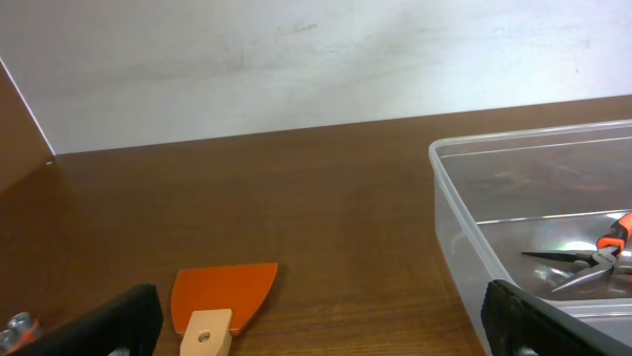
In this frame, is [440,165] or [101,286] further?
[101,286]

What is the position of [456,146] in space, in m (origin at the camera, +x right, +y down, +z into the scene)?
(0.127, -0.029, 0.306)

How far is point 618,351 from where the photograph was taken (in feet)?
0.185

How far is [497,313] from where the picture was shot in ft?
0.286

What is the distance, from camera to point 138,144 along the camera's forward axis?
647 millimetres

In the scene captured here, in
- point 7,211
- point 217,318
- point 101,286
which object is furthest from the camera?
point 7,211

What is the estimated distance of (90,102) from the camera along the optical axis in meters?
0.606

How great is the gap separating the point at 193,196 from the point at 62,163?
0.340 metres

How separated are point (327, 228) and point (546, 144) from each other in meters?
0.229

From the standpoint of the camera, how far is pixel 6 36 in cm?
55.9

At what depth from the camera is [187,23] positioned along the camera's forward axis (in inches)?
21.27

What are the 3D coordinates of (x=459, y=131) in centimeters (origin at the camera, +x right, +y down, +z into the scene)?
(23.0, -7.4, 54.1)

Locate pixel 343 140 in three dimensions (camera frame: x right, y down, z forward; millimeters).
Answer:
(46, -62, 566)

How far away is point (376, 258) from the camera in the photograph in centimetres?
33.2

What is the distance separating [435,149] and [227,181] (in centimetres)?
30.6

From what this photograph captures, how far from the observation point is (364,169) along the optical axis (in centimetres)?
47.8

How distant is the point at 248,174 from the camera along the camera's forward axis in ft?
1.665

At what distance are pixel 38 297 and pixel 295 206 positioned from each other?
0.912 feet

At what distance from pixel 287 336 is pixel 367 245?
12.3 cm

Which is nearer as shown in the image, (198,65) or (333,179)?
(333,179)

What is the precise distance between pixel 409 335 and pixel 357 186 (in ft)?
0.708

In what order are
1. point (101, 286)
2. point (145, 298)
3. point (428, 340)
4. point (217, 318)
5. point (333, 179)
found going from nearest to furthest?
point (145, 298) → point (428, 340) → point (217, 318) → point (101, 286) → point (333, 179)

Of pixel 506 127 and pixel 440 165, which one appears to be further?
pixel 506 127
